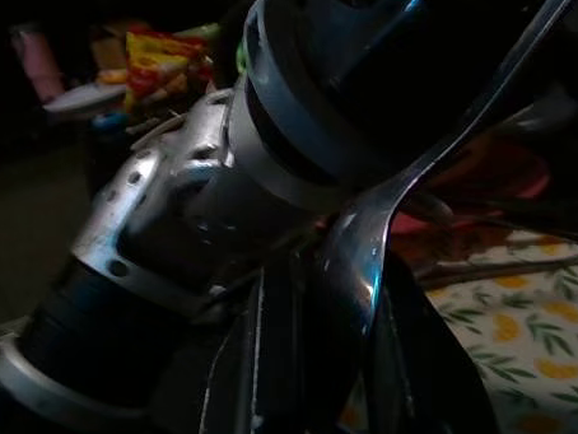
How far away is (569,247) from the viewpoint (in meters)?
0.324

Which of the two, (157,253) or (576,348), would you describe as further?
(576,348)

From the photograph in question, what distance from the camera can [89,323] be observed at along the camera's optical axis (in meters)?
0.191

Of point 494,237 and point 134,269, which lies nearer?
point 134,269

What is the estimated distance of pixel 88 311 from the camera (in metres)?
0.191

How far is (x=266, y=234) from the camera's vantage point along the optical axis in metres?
0.186

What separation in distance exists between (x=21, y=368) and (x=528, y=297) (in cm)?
26.3

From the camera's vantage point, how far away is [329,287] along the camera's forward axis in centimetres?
9.1

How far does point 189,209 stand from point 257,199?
0.029 meters

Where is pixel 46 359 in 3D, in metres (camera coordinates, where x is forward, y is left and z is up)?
(0.193, 0.091, -0.053)

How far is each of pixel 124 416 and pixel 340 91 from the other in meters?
0.149

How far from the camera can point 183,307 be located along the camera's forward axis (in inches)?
8.13

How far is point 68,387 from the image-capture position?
0.193m

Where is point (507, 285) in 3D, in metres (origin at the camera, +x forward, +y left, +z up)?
(0.313, -0.132, -0.042)

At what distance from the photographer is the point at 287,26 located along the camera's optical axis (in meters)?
0.139

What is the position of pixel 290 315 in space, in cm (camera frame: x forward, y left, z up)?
(8.0, 0.0, -1.5)

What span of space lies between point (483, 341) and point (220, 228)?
17.1 centimetres

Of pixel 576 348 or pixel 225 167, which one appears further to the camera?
pixel 576 348

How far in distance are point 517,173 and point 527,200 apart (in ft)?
0.166

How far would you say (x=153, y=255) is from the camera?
0.643 feet

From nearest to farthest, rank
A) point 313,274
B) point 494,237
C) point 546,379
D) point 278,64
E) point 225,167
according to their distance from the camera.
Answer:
point 313,274, point 278,64, point 225,167, point 546,379, point 494,237

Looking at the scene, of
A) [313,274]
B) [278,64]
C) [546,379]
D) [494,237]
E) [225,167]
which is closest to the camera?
[313,274]

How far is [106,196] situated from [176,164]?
45mm
